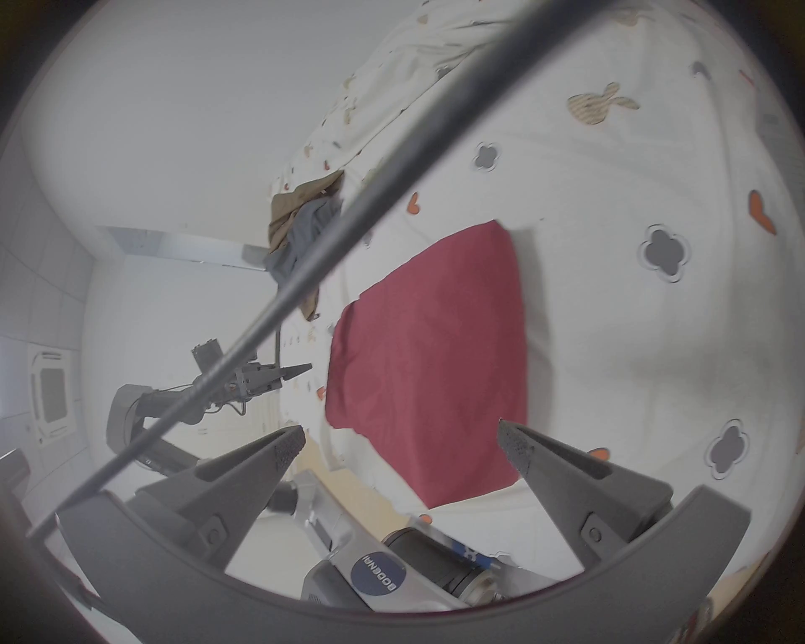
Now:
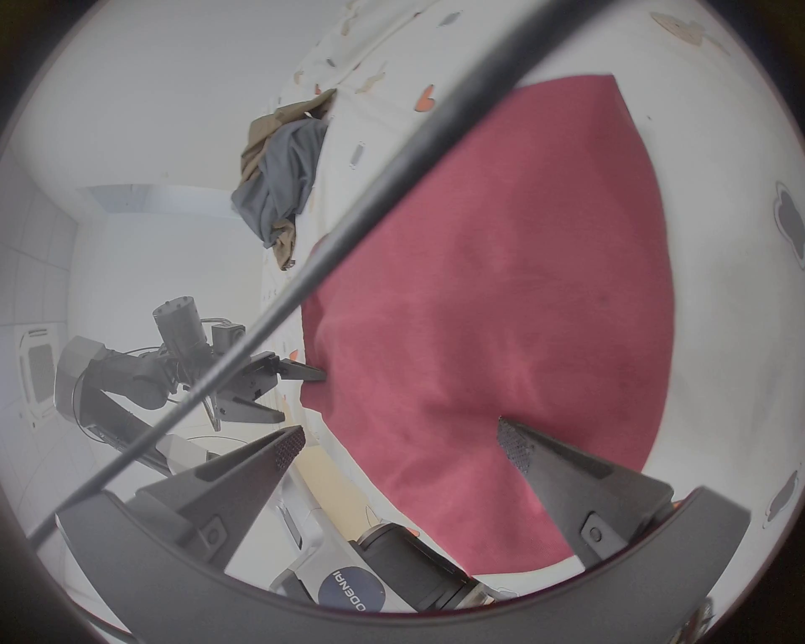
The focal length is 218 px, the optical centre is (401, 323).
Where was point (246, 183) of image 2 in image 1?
[276, 251]
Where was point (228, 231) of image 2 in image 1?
[240, 281]
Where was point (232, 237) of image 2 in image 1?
[244, 286]
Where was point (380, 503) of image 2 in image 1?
[399, 498]
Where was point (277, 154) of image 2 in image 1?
[303, 229]
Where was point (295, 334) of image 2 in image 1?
[321, 374]
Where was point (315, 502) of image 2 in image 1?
[343, 510]
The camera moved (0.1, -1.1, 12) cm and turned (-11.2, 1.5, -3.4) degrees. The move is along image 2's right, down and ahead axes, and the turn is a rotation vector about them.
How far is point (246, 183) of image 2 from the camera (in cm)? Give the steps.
Match in image 1: (276, 251)
Lens distortion: too large to triangulate
Estimated depth ≈ 38.7 cm
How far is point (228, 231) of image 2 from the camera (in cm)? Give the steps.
Match in image 1: (240, 281)
Lens distortion: too large to triangulate
Estimated depth ≈ 243.9 cm
